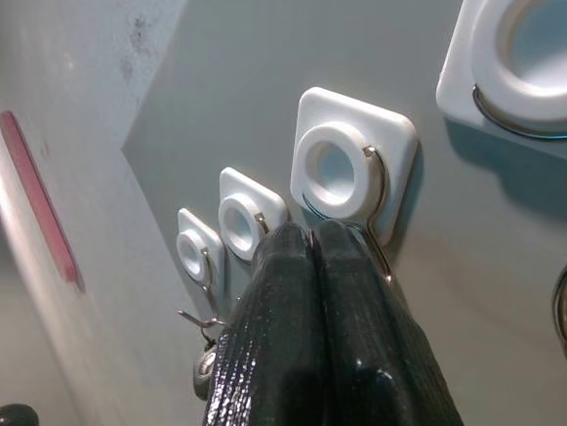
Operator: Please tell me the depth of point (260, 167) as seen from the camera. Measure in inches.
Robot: 6.0 inches
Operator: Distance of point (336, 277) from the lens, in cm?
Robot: 7.1 centimetres
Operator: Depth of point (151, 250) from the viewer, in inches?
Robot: 11.5 inches
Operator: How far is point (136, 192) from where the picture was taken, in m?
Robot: 0.277 metres
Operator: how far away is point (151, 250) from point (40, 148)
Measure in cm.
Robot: 32.2 centimetres
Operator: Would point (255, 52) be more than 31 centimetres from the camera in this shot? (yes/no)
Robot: no
